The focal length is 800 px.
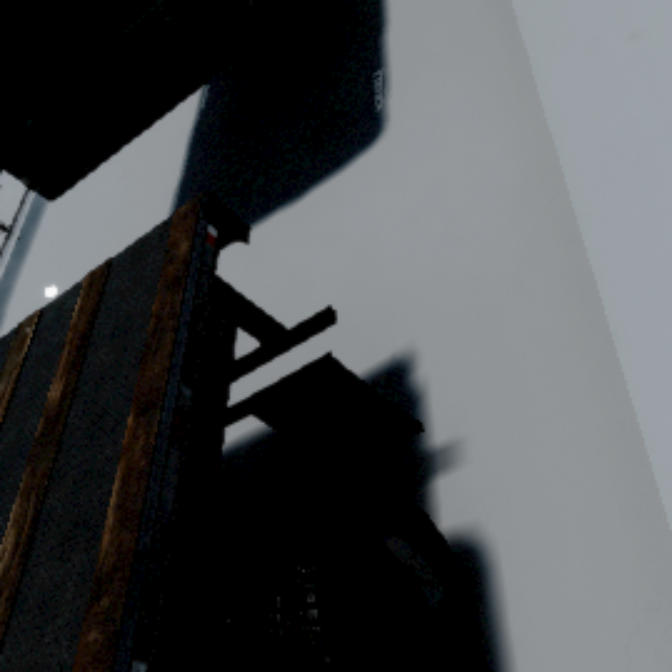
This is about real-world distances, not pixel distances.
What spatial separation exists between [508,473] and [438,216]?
209 centimetres

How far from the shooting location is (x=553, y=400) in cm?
380

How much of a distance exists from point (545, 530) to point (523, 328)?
3.80ft

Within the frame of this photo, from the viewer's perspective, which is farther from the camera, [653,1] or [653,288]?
[653,1]

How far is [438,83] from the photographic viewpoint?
20.3 ft

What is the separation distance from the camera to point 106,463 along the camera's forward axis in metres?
3.03

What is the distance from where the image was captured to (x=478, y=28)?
6221 mm

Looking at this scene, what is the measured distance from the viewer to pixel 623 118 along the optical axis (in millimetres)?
3804

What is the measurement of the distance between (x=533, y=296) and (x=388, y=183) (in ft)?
6.49

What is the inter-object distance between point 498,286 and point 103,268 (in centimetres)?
210

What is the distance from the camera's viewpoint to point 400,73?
6.69 m

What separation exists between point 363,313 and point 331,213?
131cm

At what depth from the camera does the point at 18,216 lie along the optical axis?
1077 cm

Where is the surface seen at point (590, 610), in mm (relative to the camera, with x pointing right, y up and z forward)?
(1031, -1100, 3118)

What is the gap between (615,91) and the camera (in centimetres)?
395

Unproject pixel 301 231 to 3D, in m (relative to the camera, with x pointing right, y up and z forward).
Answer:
(-0.25, 0.84, 6.40)

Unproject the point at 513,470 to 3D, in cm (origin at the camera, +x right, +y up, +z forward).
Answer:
(86, -64, 373)

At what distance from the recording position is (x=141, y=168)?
387 inches

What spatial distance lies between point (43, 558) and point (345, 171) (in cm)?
421
